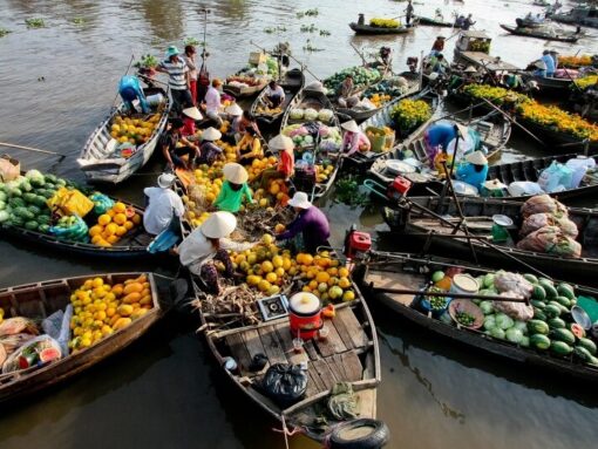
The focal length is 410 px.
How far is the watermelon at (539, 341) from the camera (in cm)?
747.5
